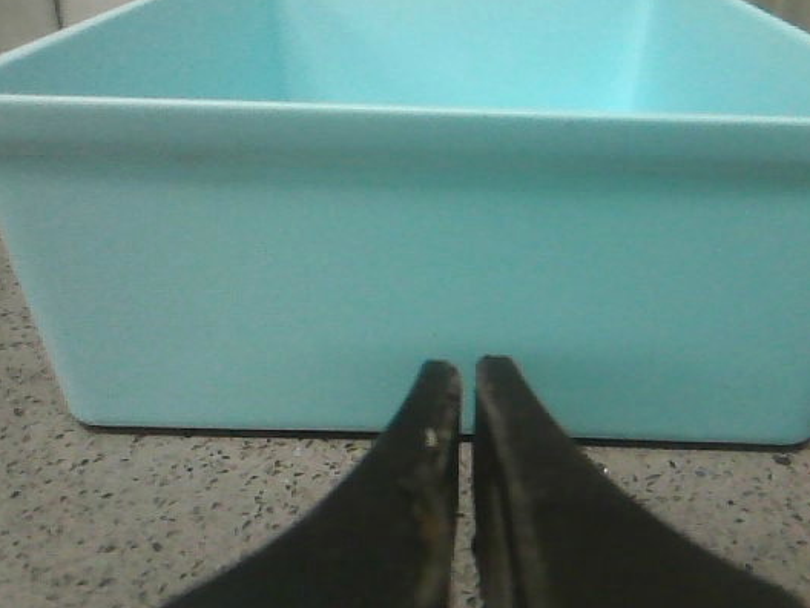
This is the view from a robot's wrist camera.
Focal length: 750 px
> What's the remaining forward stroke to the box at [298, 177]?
Roughly 79 millimeters.
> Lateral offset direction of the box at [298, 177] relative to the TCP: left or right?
Left for the box at [298, 177].
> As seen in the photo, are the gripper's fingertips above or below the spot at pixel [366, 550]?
The gripper's fingertips appear above the spot at pixel [366, 550] in the photo.
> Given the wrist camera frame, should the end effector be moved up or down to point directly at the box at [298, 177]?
Up in the wrist-cam view.
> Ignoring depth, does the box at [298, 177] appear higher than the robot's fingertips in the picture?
Yes.
